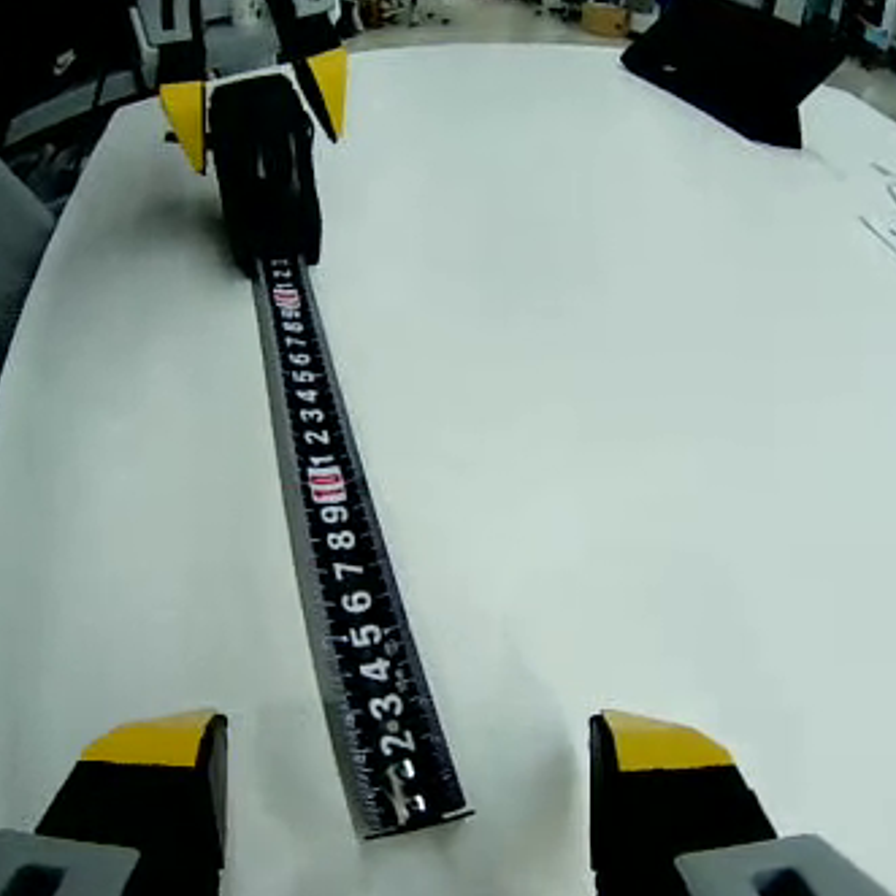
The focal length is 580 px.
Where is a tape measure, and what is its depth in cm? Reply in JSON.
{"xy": [396, 762], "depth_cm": 12.1}
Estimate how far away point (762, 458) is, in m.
0.18
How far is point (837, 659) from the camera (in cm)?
13.5
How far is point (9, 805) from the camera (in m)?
0.12
